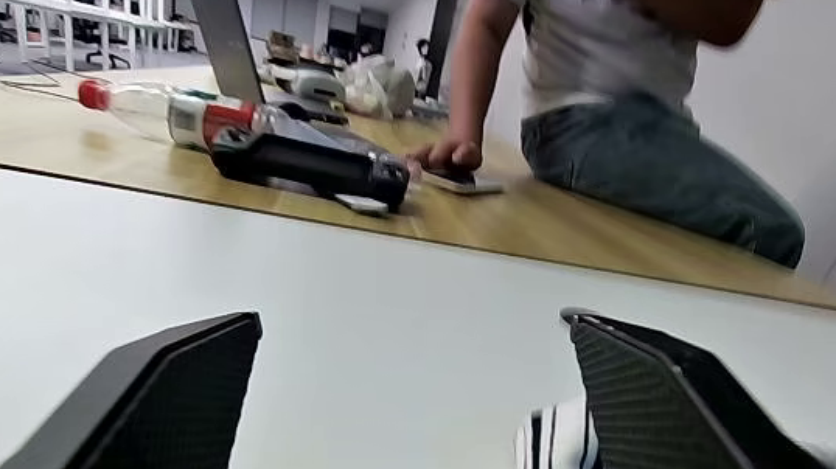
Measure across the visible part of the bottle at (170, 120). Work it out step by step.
Physical size ≈ 5.7 cm
Edges: (166, 140), (177, 88)
Apparent size = √((177 − 166)² + (140 − 88)²) = 53 px
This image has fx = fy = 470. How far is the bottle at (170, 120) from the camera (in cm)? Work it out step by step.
Depth = focal length × physical size ÷ apparent size = 470 × 5.7 ÷ 53 = 50.5 cm
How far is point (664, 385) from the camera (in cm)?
6.8
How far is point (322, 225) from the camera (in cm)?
39.9
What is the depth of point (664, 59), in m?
0.84
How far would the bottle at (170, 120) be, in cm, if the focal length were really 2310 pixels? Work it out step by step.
Depth = focal length × physical size ÷ apparent size = 2310 × 5.7 ÷ 53 = 248.4 cm
